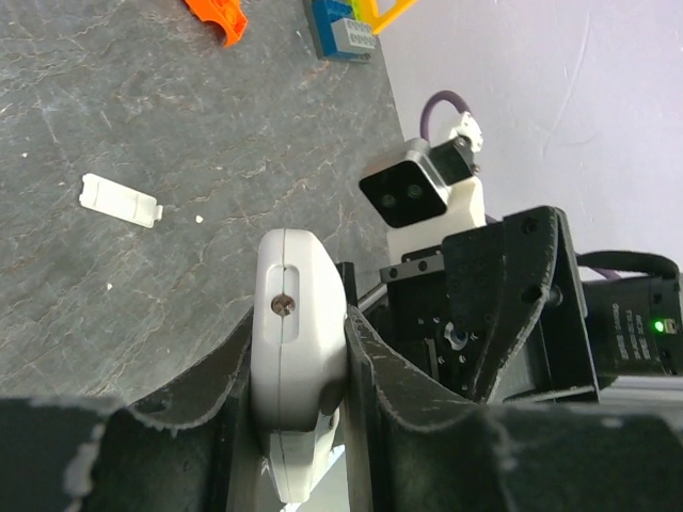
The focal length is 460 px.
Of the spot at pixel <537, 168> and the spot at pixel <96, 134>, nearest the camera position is the spot at pixel <96, 134>.
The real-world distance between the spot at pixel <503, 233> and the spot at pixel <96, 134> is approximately 27.2 centimeters.
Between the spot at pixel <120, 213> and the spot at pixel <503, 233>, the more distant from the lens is the spot at pixel <120, 213>.
